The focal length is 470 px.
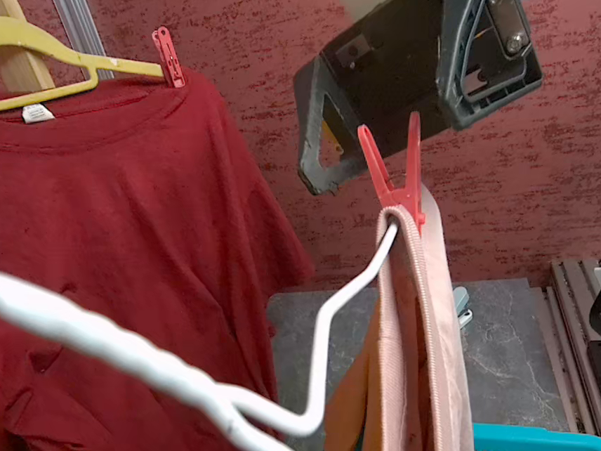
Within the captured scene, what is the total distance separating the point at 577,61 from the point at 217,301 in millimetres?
585

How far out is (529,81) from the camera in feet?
0.739

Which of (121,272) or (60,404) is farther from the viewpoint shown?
(121,272)

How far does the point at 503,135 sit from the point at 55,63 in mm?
601

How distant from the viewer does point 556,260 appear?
0.793 metres

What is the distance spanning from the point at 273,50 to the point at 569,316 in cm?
59.2

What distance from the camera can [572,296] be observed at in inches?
27.89

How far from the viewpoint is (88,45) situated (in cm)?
84.6

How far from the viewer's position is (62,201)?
50.3cm

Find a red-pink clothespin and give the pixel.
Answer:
(400, 197)

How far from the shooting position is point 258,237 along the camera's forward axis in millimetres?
676

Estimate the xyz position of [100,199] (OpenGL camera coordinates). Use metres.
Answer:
(-0.208, 0.021, -0.524)

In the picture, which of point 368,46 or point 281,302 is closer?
point 368,46

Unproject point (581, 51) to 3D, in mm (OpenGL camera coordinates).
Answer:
(393, 221, -672)

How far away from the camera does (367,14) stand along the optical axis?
26.0 cm

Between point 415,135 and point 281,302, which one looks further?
point 281,302

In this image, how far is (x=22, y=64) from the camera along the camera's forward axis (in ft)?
1.636

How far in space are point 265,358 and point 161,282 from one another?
14.8 centimetres
